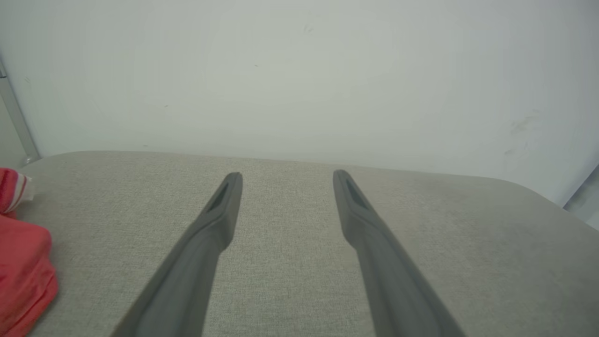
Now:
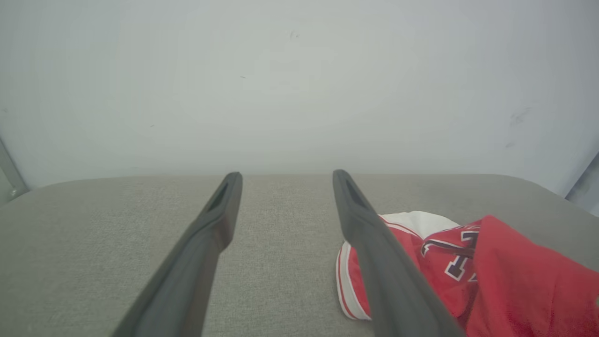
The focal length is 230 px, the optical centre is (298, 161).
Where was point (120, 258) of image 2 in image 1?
[126, 224]
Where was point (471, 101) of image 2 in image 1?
[470, 106]
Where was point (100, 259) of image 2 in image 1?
[108, 224]
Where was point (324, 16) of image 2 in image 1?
[332, 14]
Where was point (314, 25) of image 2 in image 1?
[322, 21]
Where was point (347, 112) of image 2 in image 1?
[349, 109]
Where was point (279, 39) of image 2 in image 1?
[287, 33]
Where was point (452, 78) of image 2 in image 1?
[453, 81]
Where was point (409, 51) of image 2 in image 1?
[412, 52]
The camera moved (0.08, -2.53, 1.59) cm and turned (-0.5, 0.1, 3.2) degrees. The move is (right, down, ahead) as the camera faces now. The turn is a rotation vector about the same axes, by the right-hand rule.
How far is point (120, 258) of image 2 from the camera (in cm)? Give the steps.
In image 1: (126, 224)
Lens distortion: small
With the camera's turn undone = (126, 224) rotated by (0.5, -0.1, -3.2) degrees = (130, 231)
Parallax in y = 231 - 258 = -27 px
Pixels from centre = 231 - 161 = 70 px
Depth = (focal length * move down - pixels from centre * move ahead) / parallax = (230 * (-2.53) - 70 * 1.59) / (-27) = (-581.9 - 111.3) / (-27) = -693.2 / (-27) = 25.7 cm
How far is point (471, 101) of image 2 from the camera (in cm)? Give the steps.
In image 1: (470, 106)
Lens distortion: small
With the camera's turn undone = (470, 106) rotated by (0.5, -0.1, -3.2) degrees = (466, 94)
Parallax in y = 94 - 101 = -7 px, too small to triangulate
Estimated depth ~ 62.2 cm
